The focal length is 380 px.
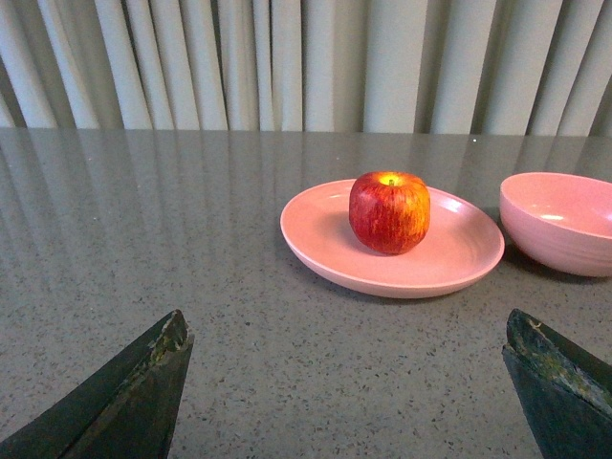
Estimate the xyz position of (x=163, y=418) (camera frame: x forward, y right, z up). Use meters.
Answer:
(0.085, -0.032, -0.041)

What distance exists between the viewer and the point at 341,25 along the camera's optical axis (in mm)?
654

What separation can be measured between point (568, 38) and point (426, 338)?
65.5cm

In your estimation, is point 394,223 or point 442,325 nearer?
point 442,325

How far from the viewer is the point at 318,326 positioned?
27.5 centimetres

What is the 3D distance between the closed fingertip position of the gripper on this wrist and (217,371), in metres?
0.17

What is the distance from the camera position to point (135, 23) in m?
0.64

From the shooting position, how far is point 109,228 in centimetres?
40.1

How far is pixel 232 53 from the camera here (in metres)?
0.66

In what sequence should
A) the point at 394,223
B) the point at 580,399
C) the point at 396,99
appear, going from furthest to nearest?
the point at 396,99 → the point at 394,223 → the point at 580,399

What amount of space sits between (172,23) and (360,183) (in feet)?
1.68

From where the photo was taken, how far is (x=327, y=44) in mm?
655

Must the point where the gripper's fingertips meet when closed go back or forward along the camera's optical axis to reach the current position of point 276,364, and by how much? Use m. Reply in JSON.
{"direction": "forward", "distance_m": 0.143}

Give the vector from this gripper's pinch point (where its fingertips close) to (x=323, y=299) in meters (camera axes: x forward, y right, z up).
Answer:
(0.199, 0.005, -0.030)

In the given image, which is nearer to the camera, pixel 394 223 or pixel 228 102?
pixel 394 223

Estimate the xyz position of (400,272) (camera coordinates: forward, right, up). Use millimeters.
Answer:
(327, 81, -32)

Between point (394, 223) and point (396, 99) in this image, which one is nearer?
point (394, 223)

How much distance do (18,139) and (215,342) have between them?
0.68 metres

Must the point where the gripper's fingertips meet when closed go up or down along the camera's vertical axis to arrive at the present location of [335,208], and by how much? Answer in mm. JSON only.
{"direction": "up", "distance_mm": 49}

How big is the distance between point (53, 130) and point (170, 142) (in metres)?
0.27

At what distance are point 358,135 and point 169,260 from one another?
19.06 inches

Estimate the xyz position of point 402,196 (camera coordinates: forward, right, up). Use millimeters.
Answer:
(309, 78, 31)

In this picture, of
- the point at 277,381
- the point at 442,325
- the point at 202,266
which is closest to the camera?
the point at 277,381

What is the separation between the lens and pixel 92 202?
1.492ft

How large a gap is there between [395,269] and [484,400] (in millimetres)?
131

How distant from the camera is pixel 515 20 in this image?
2.094ft

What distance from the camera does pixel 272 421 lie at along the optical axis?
0.689 ft
